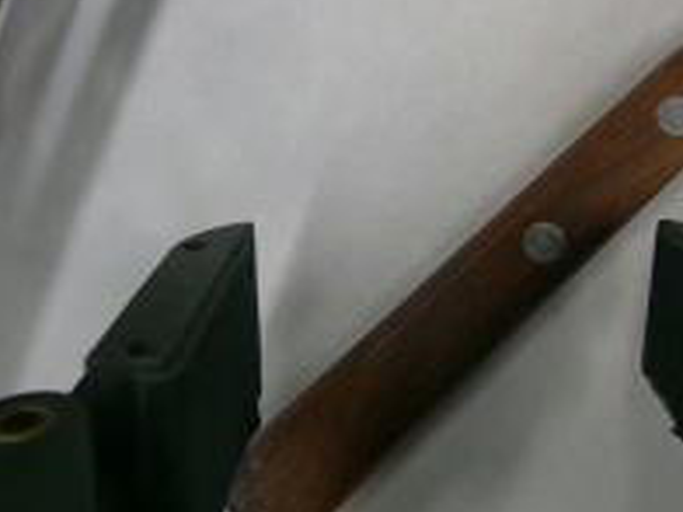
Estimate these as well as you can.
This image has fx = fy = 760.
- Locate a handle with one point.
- (493, 311)
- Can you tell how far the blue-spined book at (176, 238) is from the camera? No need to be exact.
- Not in view.
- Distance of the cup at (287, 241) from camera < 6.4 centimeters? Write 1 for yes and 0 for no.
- Not in this picture.
